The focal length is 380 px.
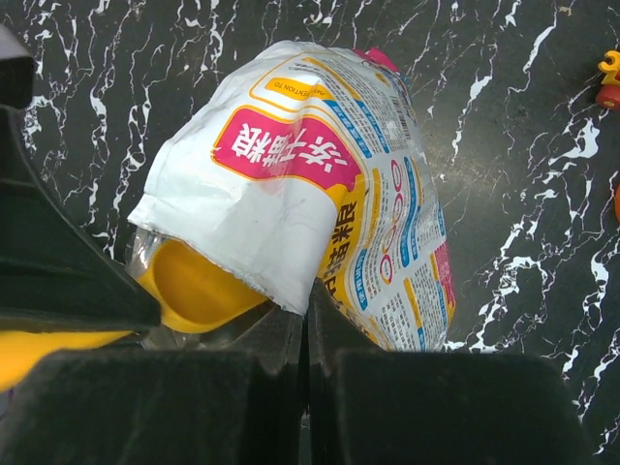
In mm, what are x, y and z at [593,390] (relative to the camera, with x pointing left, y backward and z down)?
(-326, -433, 178)

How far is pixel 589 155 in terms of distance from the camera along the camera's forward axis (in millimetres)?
392

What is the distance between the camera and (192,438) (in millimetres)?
29

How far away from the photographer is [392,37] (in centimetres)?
39.8

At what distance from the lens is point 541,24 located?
1.238 feet

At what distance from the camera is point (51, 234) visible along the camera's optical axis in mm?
168

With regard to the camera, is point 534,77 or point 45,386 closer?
point 45,386

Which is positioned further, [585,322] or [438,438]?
[585,322]

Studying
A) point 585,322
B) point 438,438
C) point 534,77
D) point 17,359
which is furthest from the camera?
point 585,322

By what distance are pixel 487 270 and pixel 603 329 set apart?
0.472ft

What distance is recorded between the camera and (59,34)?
44.6cm

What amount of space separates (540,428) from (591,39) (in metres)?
0.481

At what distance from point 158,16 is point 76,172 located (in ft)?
0.702

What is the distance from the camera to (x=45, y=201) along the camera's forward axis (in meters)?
0.170

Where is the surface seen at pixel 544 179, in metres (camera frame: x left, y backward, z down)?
(-0.250, -0.402, -0.060)

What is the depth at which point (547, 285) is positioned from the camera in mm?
420

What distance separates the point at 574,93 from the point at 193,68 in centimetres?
41.0
